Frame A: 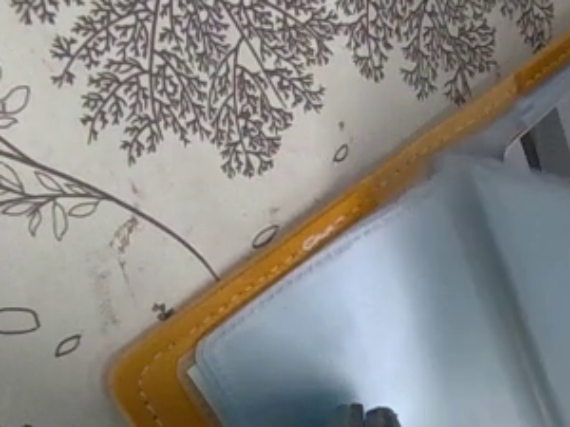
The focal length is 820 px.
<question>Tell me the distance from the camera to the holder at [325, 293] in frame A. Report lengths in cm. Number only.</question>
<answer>14.4</answer>
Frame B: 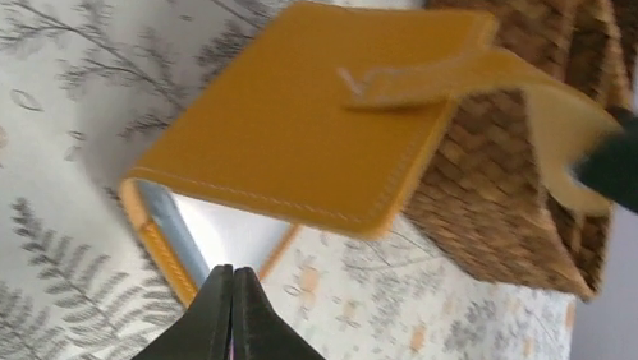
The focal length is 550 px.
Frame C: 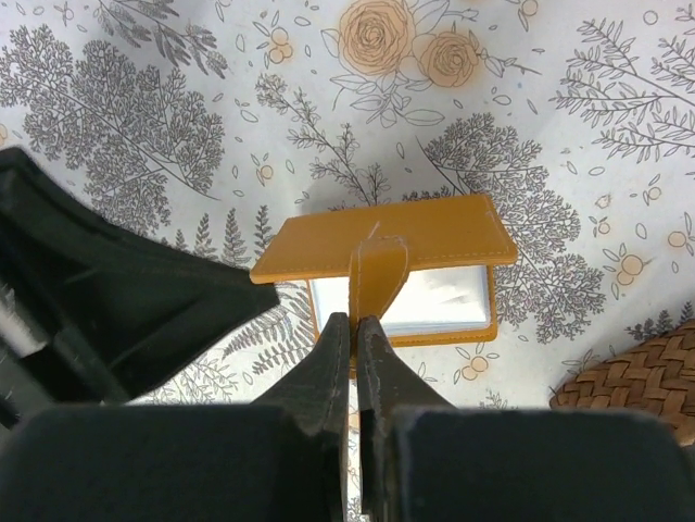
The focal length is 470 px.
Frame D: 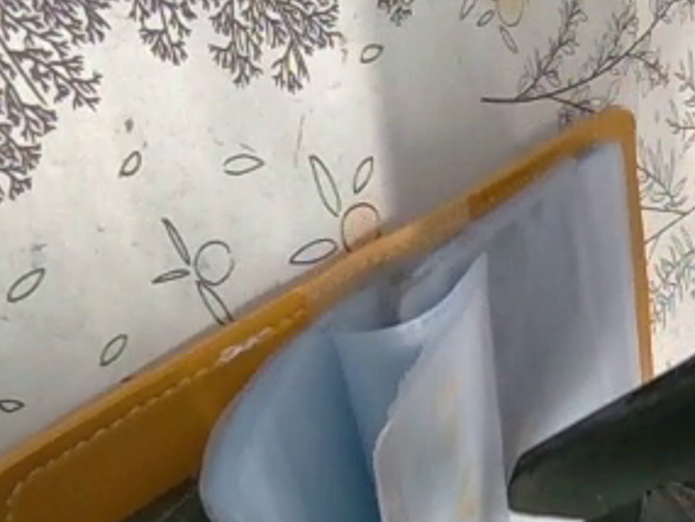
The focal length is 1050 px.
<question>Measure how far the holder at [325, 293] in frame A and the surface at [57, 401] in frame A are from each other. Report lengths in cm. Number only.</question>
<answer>4.8</answer>
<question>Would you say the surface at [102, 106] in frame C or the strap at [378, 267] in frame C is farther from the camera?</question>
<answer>surface at [102, 106] in frame C</answer>
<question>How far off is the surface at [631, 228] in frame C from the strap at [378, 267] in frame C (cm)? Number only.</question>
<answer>15.9</answer>
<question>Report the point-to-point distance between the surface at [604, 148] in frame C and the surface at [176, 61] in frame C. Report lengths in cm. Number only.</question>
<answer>23.5</answer>
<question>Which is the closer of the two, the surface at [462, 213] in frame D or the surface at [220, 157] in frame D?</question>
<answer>surface at [220, 157] in frame D</answer>
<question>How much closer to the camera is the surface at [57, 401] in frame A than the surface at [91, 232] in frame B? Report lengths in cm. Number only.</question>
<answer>3.7</answer>
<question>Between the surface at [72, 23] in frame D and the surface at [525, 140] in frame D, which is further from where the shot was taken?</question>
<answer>surface at [525, 140] in frame D</answer>
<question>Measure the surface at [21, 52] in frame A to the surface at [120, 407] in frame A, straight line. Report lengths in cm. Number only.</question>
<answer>5.3</answer>
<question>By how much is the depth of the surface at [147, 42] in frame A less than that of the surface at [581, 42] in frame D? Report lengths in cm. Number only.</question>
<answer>9.5</answer>
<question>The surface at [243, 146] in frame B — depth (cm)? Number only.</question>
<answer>14.6</answer>
